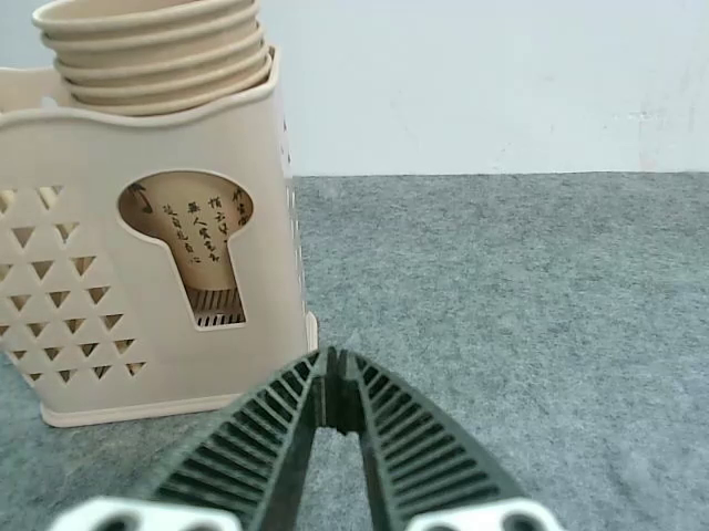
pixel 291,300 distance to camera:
227 millimetres
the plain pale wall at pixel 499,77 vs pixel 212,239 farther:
The plain pale wall at pixel 499,77
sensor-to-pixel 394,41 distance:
397 millimetres
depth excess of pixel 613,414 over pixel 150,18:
102 millimetres
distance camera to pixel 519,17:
382 millimetres
